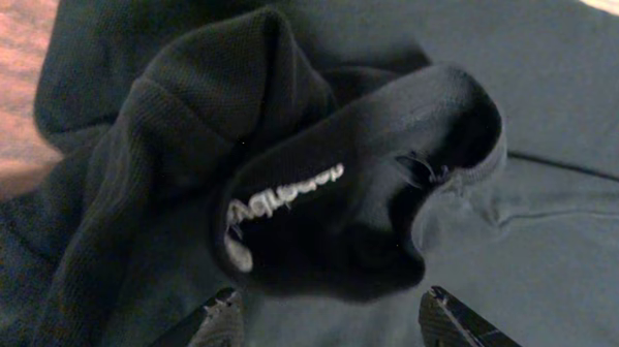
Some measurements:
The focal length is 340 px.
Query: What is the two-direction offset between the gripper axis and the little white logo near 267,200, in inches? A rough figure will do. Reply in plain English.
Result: 1 in to the left and 0 in up, then it's aligned.
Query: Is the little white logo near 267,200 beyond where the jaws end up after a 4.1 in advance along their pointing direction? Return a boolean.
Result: false
